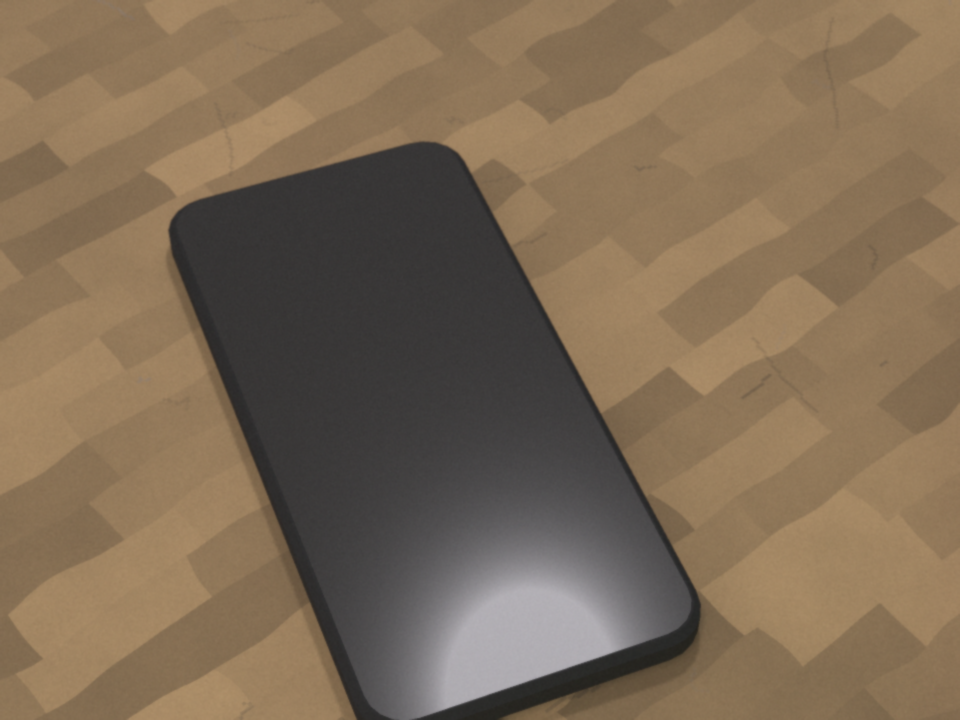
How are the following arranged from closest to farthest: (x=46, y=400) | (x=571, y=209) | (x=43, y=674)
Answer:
(x=43, y=674) → (x=46, y=400) → (x=571, y=209)

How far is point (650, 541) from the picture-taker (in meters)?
0.41

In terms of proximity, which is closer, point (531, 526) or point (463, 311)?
point (531, 526)

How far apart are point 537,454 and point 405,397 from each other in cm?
3.1

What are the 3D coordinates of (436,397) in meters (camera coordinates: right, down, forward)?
(-0.009, 0.008, 0.430)

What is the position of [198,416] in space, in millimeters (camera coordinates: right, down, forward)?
(-60, 12, 437)

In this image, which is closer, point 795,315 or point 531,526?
point 531,526

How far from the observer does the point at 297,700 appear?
1.290 feet

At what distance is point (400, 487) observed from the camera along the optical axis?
1.363 feet

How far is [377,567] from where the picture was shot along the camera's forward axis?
403 millimetres

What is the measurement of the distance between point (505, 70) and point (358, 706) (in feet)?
0.61

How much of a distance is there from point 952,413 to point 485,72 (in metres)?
0.15

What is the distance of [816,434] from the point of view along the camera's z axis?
17.14 inches

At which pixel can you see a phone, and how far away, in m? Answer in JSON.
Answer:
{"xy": [428, 441], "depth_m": 0.423}

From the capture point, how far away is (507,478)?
1.368 ft

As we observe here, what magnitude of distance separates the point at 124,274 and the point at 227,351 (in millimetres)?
40

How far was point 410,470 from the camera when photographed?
41.8 cm

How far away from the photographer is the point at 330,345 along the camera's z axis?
0.44 m
